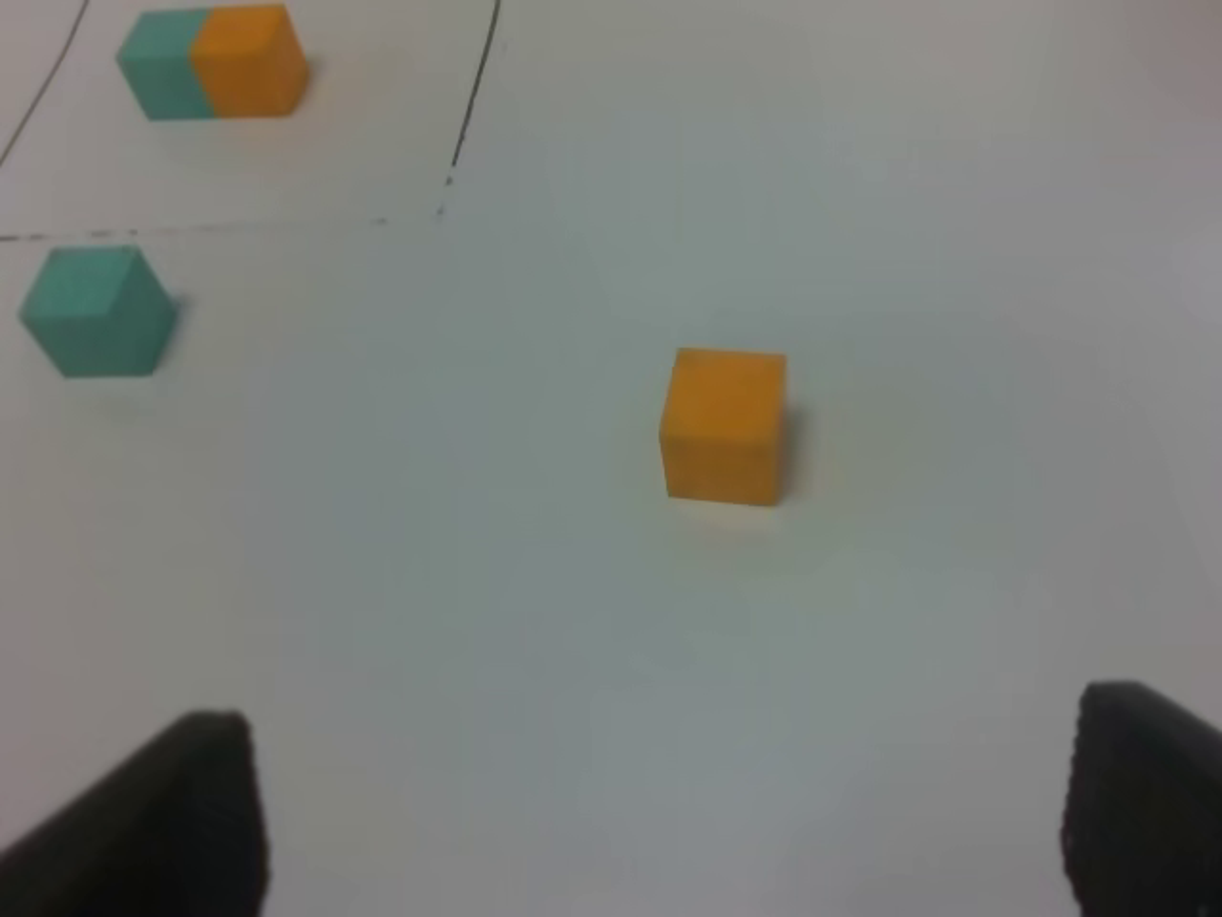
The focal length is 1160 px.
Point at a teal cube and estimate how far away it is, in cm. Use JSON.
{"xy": [94, 308], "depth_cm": 47.3}
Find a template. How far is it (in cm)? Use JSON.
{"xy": [209, 62], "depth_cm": 57.2}
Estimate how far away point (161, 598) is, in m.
0.42
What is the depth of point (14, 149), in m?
0.60
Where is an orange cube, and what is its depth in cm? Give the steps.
Location: (726, 426)
Opposite edges: (718, 501), (729, 350)
Apparent size = √((729 − 718)² + (501 − 350)²) = 151 px
Actual size ≈ 5.4 cm
Depth = focal length × actual size ÷ apparent size = 1160 × 5.4 ÷ 151 = 41.5 cm
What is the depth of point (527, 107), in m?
0.58
